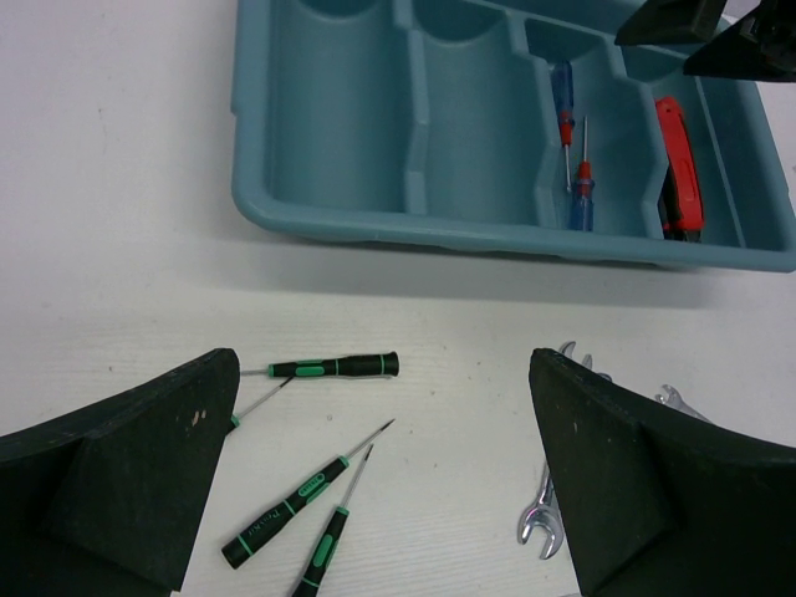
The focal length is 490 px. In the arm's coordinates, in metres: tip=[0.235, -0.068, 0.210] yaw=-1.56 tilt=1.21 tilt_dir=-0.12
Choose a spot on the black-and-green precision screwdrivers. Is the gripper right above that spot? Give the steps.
Black-and-green precision screwdrivers: pixel (333, 366)
Where the gripper would land: (300, 417)
Offset right in the image ~ 0.021 m
Offset up in the image ~ 0.037 m
Image right, in the arm's axes = (cos(yaw), sin(yaw)) = (cos(-1.56), sin(-1.56)) = (0.011, -1.000)
Image up, in the arm's axes = (-sin(yaw), cos(yaw)) = (1.000, 0.011)
Move = offset right * image right + offset up * image up = 0.021 * (0.011, -1.000) + 0.037 * (1.000, 0.011) = (0.037, -0.021) m
New position = tip + move = (0.235, -0.068) + (0.037, -0.021) = (0.272, -0.089) m
Length of the move = sqrt(0.037**2 + (-0.021)**2) = 0.043 m
Lined up (within 0.02 m)? 0.043 >= 0.02, so no
